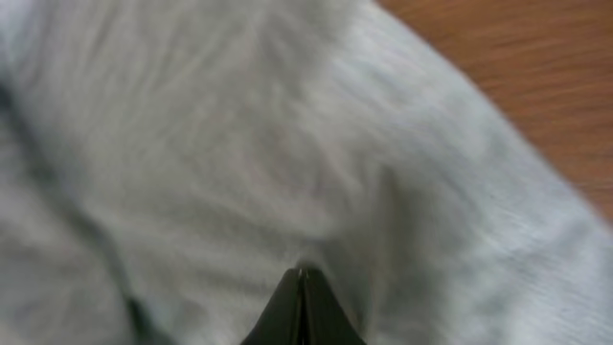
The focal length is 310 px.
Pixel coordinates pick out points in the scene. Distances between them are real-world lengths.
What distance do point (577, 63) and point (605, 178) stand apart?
0.094 ft

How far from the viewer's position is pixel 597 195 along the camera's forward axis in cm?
7.4

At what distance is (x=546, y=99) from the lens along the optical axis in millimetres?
78

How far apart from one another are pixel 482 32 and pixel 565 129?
3.3 centimetres

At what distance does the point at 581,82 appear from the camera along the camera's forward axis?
0.08m

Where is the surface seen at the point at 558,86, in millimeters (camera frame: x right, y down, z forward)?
(64, -21, 77)

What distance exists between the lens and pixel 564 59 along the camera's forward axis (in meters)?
0.08

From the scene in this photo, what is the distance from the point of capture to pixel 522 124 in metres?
0.08

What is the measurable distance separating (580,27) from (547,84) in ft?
0.05

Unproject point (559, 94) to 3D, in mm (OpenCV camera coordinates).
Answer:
(64, -19, 77)

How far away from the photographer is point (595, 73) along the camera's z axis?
0.07 m

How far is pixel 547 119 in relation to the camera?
78mm

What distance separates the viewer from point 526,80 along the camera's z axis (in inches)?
3.12

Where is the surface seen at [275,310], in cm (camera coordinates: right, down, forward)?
(-0.6, 3.0, 6.6)

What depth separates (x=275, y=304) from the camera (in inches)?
2.74
